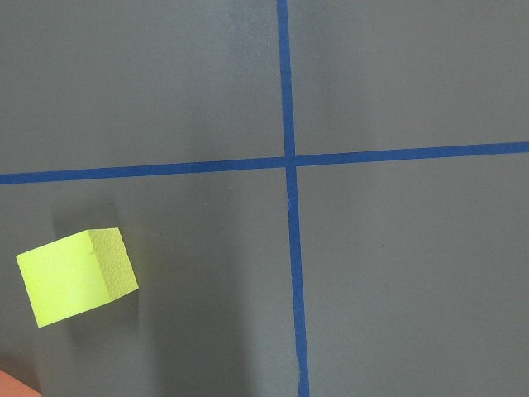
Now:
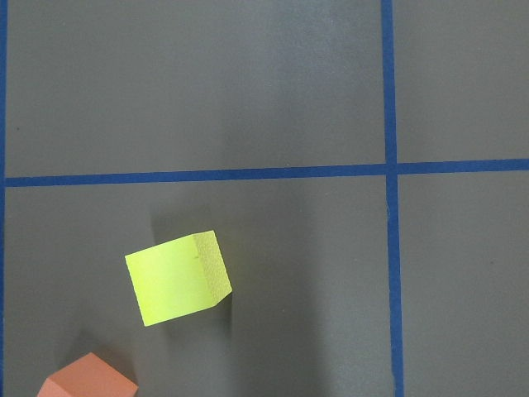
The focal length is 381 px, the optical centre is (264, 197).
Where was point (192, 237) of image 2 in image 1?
[87, 233]
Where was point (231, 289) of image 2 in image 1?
[136, 286]
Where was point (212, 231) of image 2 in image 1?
[115, 229]
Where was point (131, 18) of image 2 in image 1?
[29, 14]
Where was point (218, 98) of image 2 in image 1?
[121, 95]
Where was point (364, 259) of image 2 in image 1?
[268, 249]
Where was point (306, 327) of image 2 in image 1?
[214, 320]
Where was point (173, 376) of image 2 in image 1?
[80, 381]
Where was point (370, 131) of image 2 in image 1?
[270, 126]
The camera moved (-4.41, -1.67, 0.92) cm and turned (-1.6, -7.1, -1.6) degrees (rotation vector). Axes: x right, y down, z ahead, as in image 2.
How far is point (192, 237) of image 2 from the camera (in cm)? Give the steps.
Match in image 1: (87, 233)
Lens distortion: small
Corrected for the turn = (87, 233) rotated by (1.6, 7.1, 1.6) degrees = (141, 217)
Shift in x = 141 − 192 = -51 px
Pixels from centre = 141 − 264 = -123 px
Depth = (focal length × move right − pixels from centre × move ahead) ÷ shift = (381 × (-4.41) − (-123) × 0.92) ÷ (-51) = (-1680.21 − (-113.16)) ÷ (-51) = -1567.05 ÷ (-51) = 30.7 cm
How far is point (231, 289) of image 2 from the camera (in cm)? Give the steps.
Match in image 1: (136, 286)
Lens distortion: small
Corrected for the turn = (136, 286) rotated by (1.6, 7.1, 1.6) degrees = (185, 269)
Shift in x = 185 − 231 = -46 px
Pixels from centre = 185 − 264 = -79 px
Depth = (focal length × move right − pixels from centre × move ahead) ÷ shift = (381 × (-4.41) − (-79) × 0.92) ÷ (-46) = (-1680.21 − (-72.68)) ÷ (-46) = -1607.53 ÷ (-46) = 34.9 cm
